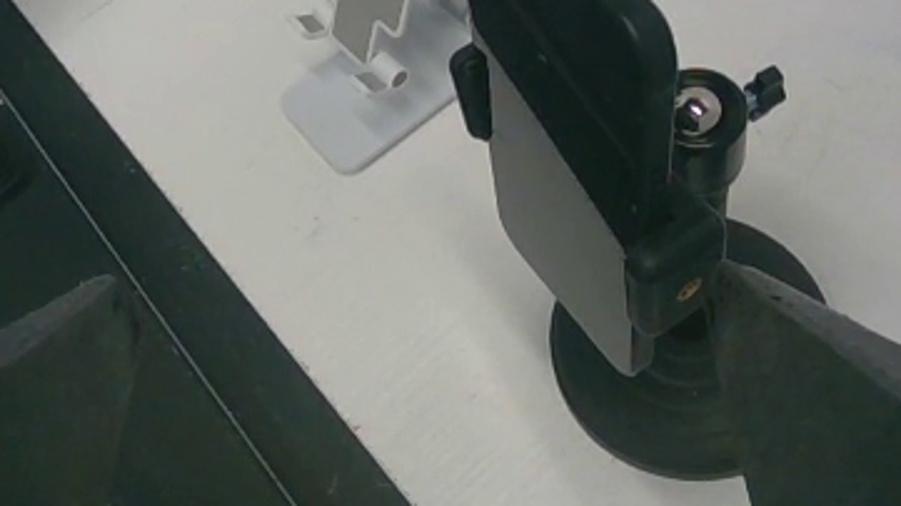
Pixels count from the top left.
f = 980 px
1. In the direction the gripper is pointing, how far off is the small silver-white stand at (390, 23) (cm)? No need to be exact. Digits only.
25
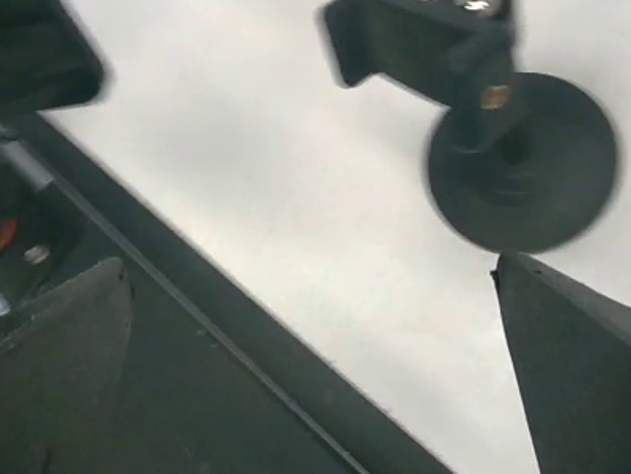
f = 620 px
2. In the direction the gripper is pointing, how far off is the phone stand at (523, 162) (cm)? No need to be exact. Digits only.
16
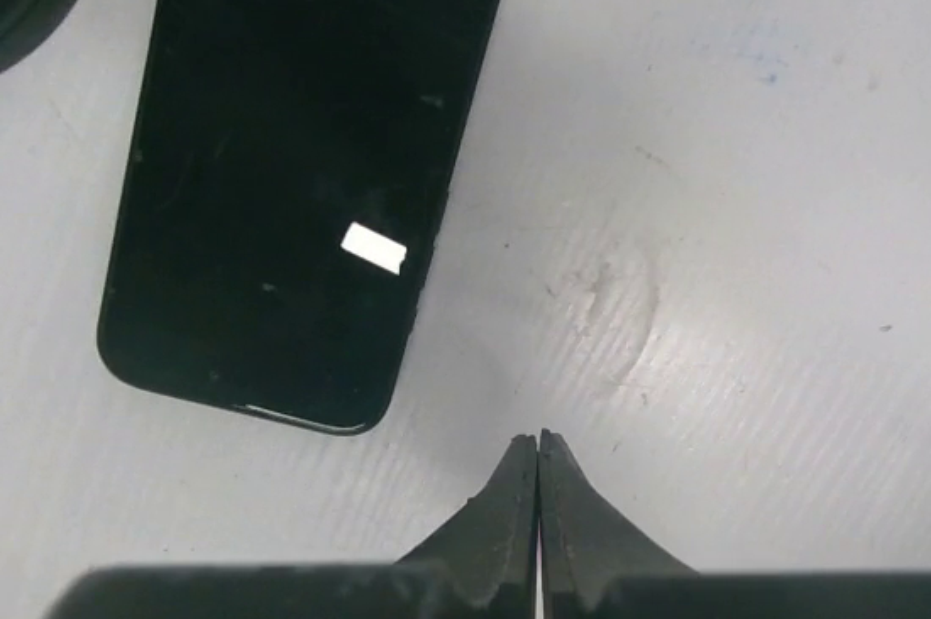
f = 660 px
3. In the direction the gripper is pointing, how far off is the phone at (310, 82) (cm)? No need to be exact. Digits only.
7
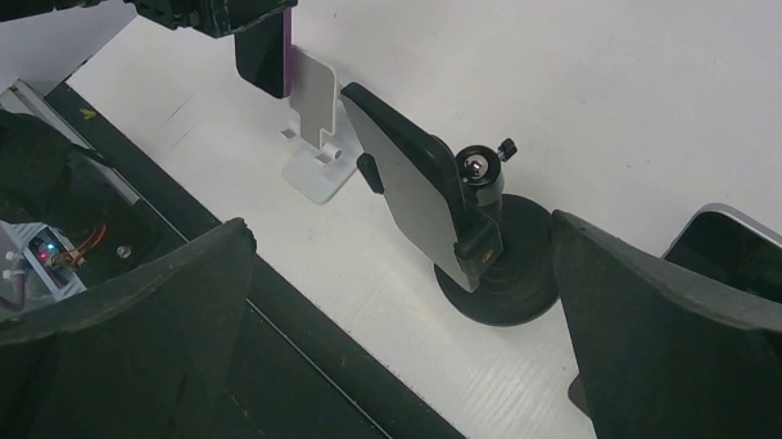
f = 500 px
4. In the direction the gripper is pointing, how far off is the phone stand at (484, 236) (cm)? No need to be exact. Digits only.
5
